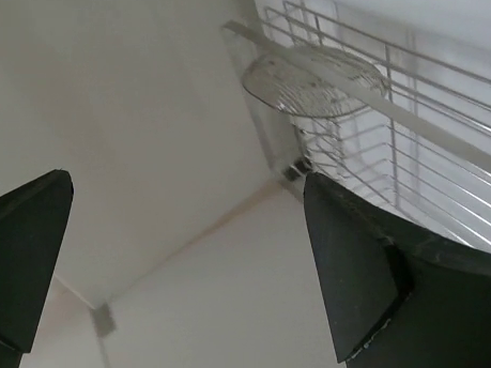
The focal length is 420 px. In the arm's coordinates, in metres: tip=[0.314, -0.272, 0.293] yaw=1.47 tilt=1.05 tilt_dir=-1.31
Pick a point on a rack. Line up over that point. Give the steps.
Rack: at (476, 183)
Spot straight below the gripper: right of the image
Offset right in the image ≈ 0.092 m, ignoring height (the point only appears left of the landing spot because of the viewpoint)
Offset up in the image ≈ -0.288 m
Image right, in the arm's axes = (cos(yaw), sin(yaw)) = (cos(1.47), sin(1.47)) = (0.101, 0.995)
Image up, in the arm's axes = (-sin(yaw), cos(yaw)) = (-0.995, 0.101)
Move = offset right × image right + offset up × image up = 0.092 × (0.101, 0.995) + (-0.288) × (-0.995, 0.101) = (0.296, 0.062) m
Goal = tip + move = (0.314, -0.272) + (0.296, 0.062) = (0.610, -0.210) m
Distance to move = √(0.296² + 0.062²) = 0.302 m
Already lined up (within 0.02 m)? 0.302 ≥ 0.02, so no
